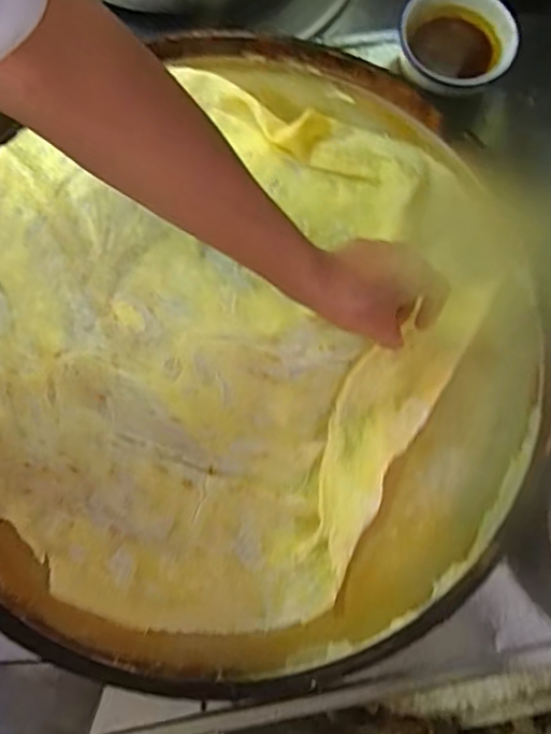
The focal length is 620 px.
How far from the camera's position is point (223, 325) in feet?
1.639

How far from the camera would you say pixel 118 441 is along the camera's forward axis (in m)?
0.471

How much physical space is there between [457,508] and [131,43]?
1.273 ft

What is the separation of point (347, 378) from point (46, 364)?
237 mm

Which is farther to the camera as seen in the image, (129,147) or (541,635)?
(541,635)

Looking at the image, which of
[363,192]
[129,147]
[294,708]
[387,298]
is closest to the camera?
[129,147]

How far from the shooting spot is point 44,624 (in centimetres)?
43.4

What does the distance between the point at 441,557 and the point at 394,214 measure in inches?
11.07

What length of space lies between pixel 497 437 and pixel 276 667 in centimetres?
24.1

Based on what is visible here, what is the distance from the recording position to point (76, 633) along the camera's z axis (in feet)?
1.427

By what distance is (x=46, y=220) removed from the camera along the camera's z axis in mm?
510

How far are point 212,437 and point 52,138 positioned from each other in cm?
24.0

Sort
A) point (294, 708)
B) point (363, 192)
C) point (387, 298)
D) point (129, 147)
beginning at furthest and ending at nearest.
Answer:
1. point (363, 192)
2. point (294, 708)
3. point (387, 298)
4. point (129, 147)

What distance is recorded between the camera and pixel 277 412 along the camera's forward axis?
483mm

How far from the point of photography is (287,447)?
0.476 meters

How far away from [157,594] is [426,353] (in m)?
0.275

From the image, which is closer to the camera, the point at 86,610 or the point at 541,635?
the point at 86,610

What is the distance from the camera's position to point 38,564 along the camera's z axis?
0.443 m

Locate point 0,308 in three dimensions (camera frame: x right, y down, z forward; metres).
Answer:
(-0.223, -0.047, 0.493)

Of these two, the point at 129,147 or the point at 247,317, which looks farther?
the point at 247,317

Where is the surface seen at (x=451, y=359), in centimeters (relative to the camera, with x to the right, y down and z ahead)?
(13.8, -0.7, 49.3)

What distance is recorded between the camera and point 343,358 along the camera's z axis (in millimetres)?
498

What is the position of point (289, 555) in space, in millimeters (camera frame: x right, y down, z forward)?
(10, 137, 458)
